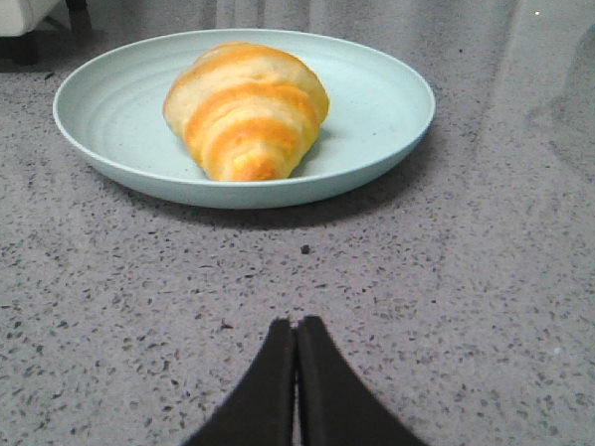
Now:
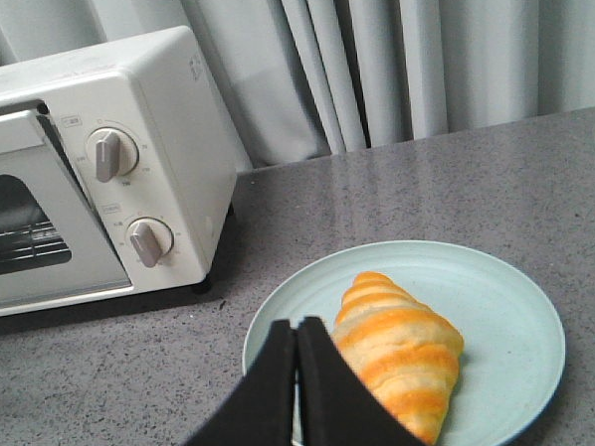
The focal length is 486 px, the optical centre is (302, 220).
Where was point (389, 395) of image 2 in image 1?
[234, 122]
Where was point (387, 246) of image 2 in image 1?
[262, 36]
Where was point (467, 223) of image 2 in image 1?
hidden
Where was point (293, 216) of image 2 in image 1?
[159, 19]
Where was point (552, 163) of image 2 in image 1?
[445, 16]
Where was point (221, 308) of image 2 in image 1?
[47, 78]
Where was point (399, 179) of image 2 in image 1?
[289, 7]
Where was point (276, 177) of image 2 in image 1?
out of view
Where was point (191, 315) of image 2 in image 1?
[5, 80]
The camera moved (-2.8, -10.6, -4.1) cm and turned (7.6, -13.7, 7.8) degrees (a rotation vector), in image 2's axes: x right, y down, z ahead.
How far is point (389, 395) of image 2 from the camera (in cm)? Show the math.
Same point in image 1: (234, 122)
Lens distortion: small
Corrected for the turn = (234, 122) rotated by (-7.6, 13.7, -7.8) degrees = (343, 190)
Disparity in y = 190 − 395 = -205 px
Pixels from centre = 190 − 220 = -30 px
Depth = (focal length × move down − pixels from centre × move ahead) ÷ disparity = (486 × (-10.6) − (-30) × (-4.1)) ÷ (-205) = (-5151.6 − 123) ÷ (-205) = -5274.6 ÷ (-205) = 25.7 cm
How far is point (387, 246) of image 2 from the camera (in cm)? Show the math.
Same point in image 1: (262, 36)
Lens distortion: small
Corrected for the turn = (262, 36) rotated by (-7.6, 13.7, -7.8) degrees = (358, 105)
Disparity in y = 105 − 246 = -141 px
Pixels from centre = 105 − 220 = -115 px
Depth = (focal length × move down − pixels from centre × move ahead) ÷ disparity = (486 × (-10.6) − (-115) × (-4.1)) ÷ (-141) = (-5151.6 − 471.5) ÷ (-141) = -5623.1 ÷ (-141) = 39.9 cm
